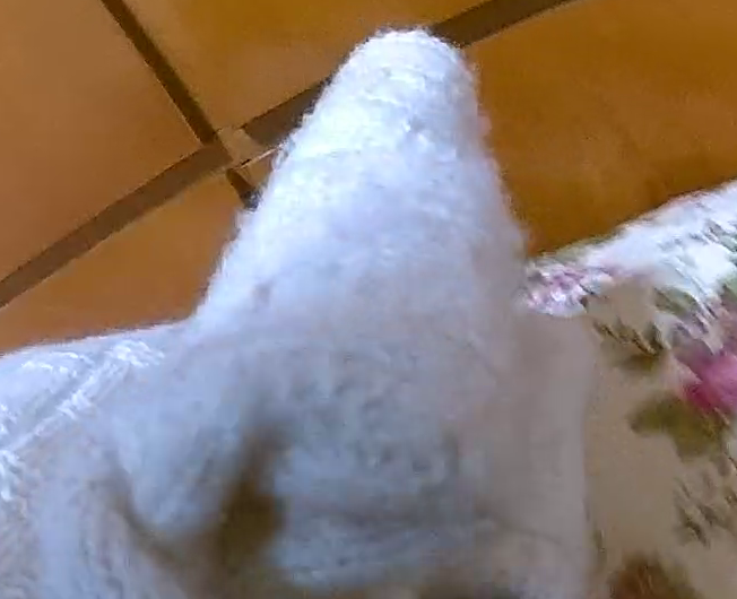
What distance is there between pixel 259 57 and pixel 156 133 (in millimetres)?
88

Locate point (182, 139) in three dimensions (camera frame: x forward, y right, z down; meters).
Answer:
(0.445, -0.119, -0.110)

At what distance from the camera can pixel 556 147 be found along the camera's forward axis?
1.427ft

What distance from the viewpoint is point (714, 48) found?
396mm

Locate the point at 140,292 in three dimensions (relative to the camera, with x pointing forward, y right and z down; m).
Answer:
(0.497, -0.167, -0.008)

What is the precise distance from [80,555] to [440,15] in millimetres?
394

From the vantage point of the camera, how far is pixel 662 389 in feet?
0.828

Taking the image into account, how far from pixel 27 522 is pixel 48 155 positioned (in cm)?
41.4

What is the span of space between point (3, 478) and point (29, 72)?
1.324ft

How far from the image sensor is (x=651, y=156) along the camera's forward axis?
0.433 m

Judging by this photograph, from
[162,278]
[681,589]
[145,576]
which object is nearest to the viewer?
[145,576]

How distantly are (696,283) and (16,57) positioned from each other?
431 mm

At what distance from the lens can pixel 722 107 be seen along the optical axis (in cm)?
41.3

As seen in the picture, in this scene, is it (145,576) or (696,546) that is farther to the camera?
(696,546)

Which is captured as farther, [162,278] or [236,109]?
[162,278]

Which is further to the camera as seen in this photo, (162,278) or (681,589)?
(162,278)

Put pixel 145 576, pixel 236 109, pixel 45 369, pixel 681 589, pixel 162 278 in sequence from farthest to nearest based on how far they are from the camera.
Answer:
pixel 162 278 → pixel 236 109 → pixel 681 589 → pixel 45 369 → pixel 145 576

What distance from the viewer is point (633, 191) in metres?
0.443

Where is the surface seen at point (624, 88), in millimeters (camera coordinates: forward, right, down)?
(415, 168, -139)

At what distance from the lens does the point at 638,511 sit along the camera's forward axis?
0.209 meters

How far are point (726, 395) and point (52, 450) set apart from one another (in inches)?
8.85

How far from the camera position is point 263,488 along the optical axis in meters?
0.083

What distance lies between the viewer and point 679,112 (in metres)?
0.418
